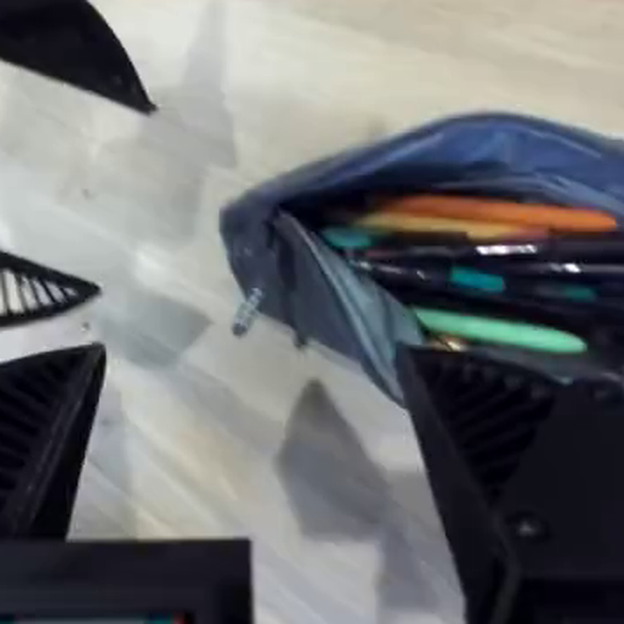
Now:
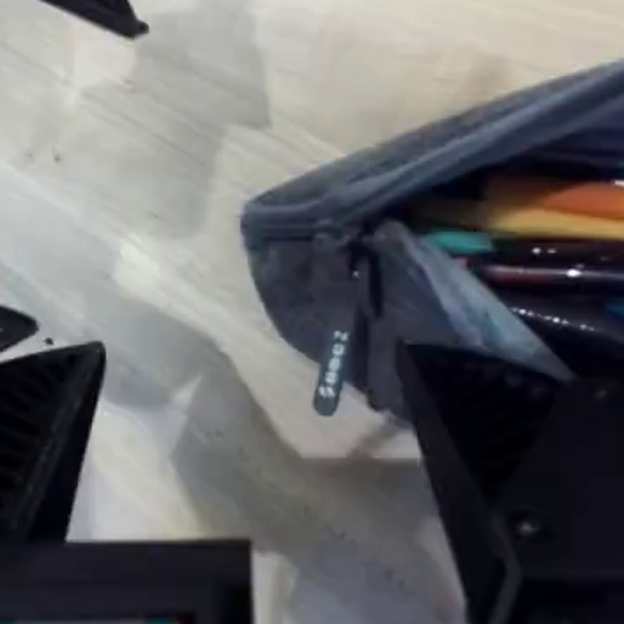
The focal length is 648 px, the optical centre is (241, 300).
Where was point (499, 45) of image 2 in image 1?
[382, 109]
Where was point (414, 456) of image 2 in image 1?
[339, 377]
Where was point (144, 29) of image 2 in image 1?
[154, 107]
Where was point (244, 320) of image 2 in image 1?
[225, 298]
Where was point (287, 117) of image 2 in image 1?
[248, 159]
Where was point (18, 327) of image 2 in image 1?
[87, 292]
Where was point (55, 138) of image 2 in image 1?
[84, 179]
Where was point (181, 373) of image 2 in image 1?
[182, 339]
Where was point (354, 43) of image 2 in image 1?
[291, 109]
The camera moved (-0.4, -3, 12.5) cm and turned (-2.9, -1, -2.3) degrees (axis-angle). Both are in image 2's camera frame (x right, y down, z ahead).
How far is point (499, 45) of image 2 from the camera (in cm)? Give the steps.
In image 1: (382, 109)
Lens distortion: small
With the camera's turn undone = (382, 109) rotated by (2.9, 1, 2.3) degrees = (405, 78)
Disparity in x = 405 − 499 = -94 px
Pixels from centre = 405 − 241 = 164 px
Depth = (focal length × move right − pixels from centre × move ahead) / disparity = (648 × (-0.4) − 164 × 12.5) / (-94) = (-259.2 − 2050) / (-94) = -2309.2 / (-94) = 24.6 cm
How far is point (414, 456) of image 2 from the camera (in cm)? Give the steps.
In image 1: (339, 377)
Lens distortion: small
With the camera's turn undone = (339, 377) rotated by (2.9, 1, 2.3) degrees = (348, 348)
Disparity in y = 348 − 456 = -108 px
Pixels from centre = 348 − 300 = 48 px
Depth = (focal length × move down − pixels from centre × move ahead) / disparity = (648 × (-3) − 48 × 12.5) / (-108) = (-1944 − 600) / (-108) = -2544 / (-108) = 23.6 cm
